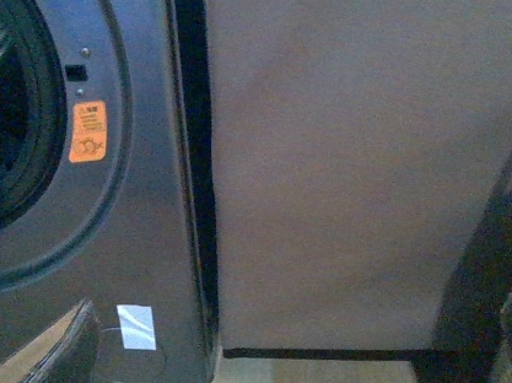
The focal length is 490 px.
lens-to-orange sticker distance ... 402 mm
the orange sticker sideways correction ... 141 mm left
the washing machine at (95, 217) distance from fingertips ... 378 mm
